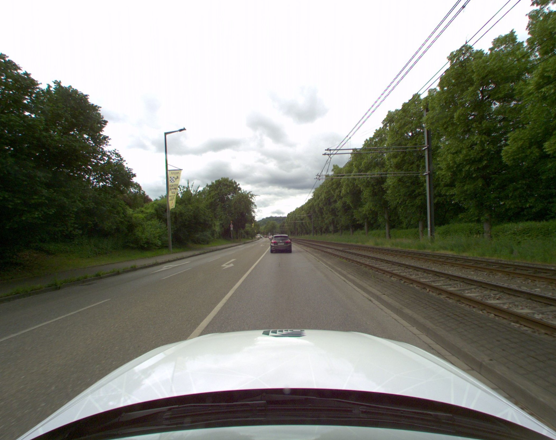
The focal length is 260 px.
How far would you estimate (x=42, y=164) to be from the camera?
8863 millimetres

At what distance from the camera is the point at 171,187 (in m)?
23.7

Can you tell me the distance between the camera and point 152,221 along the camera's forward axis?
24.7 m

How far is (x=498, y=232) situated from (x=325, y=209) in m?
47.4

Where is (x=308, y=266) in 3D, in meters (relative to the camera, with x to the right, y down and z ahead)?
(1.41, 2.13, 11.71)

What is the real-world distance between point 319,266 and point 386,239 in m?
18.2

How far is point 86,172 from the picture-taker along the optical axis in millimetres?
10239

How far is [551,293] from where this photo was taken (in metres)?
5.54

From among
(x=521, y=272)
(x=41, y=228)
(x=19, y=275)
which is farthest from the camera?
(x=41, y=228)

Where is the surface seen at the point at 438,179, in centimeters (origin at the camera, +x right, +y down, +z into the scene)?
(1356, -331, 2182)

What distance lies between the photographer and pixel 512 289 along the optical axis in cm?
590

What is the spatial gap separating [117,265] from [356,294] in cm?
1365

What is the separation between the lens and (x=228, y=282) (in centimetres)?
818

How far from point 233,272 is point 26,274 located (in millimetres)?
8439

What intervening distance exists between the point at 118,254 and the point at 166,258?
3296 millimetres

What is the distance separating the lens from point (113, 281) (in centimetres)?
965

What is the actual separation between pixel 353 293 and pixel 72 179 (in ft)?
37.8

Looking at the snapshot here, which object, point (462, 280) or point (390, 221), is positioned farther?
point (390, 221)

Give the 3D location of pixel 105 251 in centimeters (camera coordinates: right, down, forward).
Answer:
(-1155, 210, 1731)

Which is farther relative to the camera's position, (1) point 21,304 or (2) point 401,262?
(2) point 401,262

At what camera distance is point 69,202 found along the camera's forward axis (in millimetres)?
9908

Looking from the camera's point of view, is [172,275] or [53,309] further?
[172,275]

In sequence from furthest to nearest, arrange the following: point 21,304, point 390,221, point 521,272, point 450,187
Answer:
point 390,221
point 450,187
point 521,272
point 21,304
